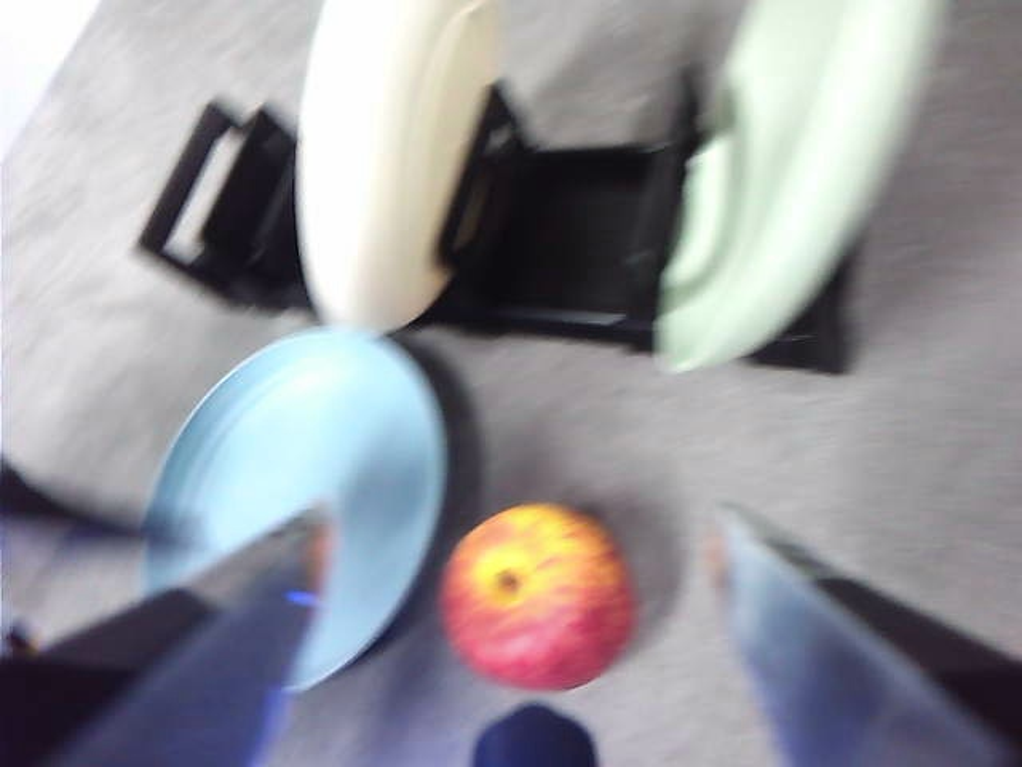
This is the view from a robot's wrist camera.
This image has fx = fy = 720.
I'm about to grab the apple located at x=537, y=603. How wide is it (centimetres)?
7.7
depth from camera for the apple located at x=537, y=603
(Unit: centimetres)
26.5
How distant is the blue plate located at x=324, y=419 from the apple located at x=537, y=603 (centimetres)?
20.9
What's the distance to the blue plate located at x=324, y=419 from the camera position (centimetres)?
42.4
